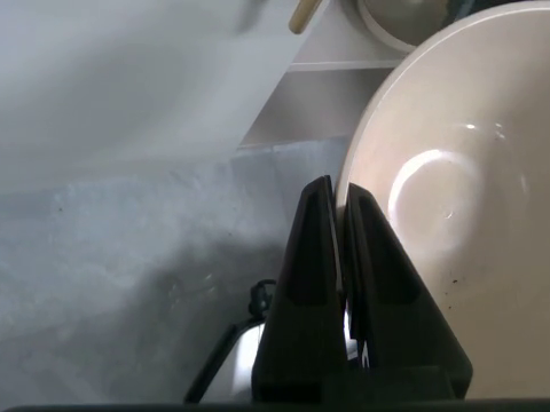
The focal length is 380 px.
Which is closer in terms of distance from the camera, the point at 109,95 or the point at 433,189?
the point at 433,189

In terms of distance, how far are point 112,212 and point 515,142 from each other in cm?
67.5

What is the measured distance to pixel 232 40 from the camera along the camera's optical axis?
0.970 feet

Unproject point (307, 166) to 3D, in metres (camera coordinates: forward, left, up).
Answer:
(0.827, -0.074, 0.087)

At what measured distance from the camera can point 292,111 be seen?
2.243 ft

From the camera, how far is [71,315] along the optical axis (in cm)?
66.4

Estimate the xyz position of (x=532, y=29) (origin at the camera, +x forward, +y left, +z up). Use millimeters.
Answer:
(114, -83, 58)

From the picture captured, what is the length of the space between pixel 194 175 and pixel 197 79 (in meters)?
0.42

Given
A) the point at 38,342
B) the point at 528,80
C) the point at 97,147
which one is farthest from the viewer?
the point at 38,342

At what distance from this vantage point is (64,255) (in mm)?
671

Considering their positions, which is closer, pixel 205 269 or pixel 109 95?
pixel 109 95

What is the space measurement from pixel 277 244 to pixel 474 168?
0.64 m

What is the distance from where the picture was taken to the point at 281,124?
675 mm

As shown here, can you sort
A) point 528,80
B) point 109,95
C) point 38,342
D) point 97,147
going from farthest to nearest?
point 38,342 > point 97,147 > point 109,95 > point 528,80

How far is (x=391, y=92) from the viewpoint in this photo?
115 mm

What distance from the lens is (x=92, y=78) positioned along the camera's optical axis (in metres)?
0.30

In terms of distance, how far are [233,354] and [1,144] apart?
1.174ft

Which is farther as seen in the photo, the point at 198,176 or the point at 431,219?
the point at 198,176

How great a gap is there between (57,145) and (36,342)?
1.296 feet

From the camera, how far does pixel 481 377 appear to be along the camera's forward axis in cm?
13.9

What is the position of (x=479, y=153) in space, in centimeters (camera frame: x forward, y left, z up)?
(16.0, -9.2, 2.3)

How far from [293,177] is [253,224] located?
136 mm

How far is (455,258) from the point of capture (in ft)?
0.54
